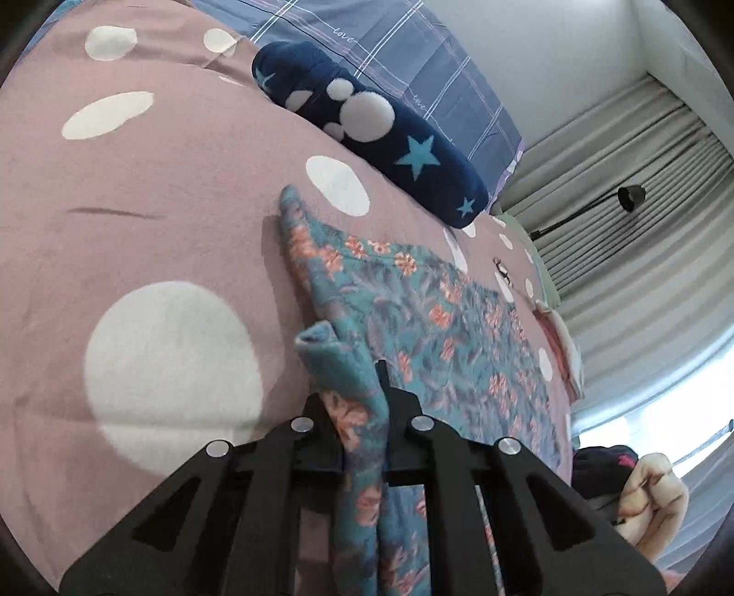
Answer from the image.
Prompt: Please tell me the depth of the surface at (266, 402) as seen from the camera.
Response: It's roughly 9.9 cm from the lens.

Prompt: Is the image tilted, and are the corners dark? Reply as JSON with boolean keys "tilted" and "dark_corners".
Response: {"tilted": true, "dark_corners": true}

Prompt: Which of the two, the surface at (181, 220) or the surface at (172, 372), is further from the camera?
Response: I think the surface at (181, 220).

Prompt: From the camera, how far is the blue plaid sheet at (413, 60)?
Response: 68.0 cm, roughly.

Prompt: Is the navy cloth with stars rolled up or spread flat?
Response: Rolled up

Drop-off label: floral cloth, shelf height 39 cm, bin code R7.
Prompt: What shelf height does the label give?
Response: The label gives a shelf height of 39 cm.

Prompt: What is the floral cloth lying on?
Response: A pink bed cover with white dots

